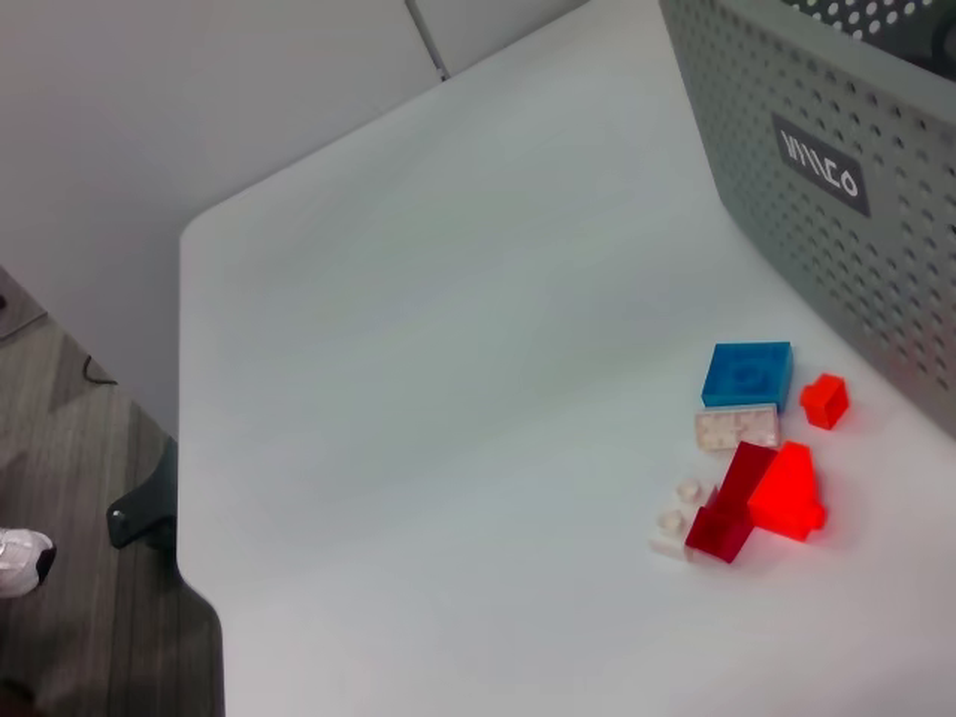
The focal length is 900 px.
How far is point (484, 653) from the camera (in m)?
0.35
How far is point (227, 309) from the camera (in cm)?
60.9
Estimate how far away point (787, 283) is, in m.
0.42
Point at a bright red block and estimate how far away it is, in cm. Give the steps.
Pixel: (825, 399)
Edges: (807, 418), (844, 381)
Size in pixels = √((844 - 807)² + (418 - 381)²) = 52 px
Real size ≈ 2.0 cm
Depth = focal length × real size / size in pixels = 900 × 2.0 / 52 = 34.6 cm
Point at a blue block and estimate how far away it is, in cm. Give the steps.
Pixel: (749, 374)
Edges: (708, 372), (790, 377)
Size in pixels = √((790 - 708)² + (377 - 372)²) = 82 px
Real size ≈ 3.3 cm
Depth = focal length × real size / size in pixels = 900 × 3.3 / 82 = 36.2 cm
